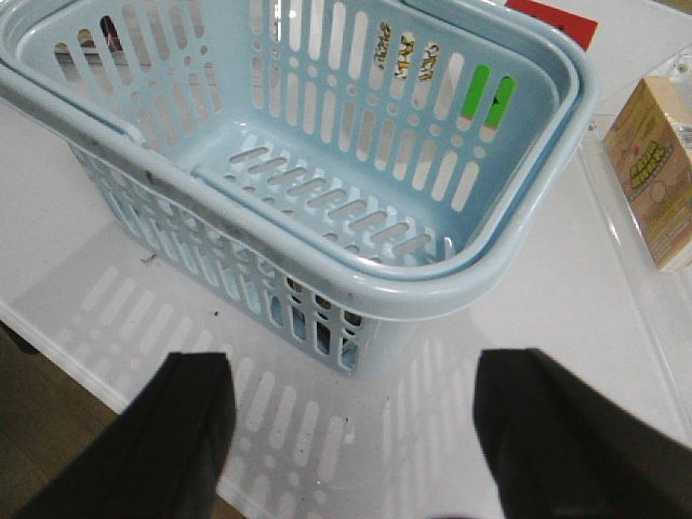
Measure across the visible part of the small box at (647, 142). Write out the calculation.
Physical size ≈ 14.8 cm
Edges: (647, 77), (647, 244)
Size in the image = 244 − 77 = 167 px
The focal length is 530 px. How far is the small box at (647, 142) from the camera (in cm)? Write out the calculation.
Distance = focal length × physical size / size in the image = 530 × 14.8 / 167 = 47.0 cm
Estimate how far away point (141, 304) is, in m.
0.409
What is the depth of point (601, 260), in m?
0.467
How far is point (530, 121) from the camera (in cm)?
34.5
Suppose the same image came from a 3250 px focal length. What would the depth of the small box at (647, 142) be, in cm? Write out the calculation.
Distance = focal length × physical size / size in the image = 3250 × 14.8 / 167 = 288.0 cm
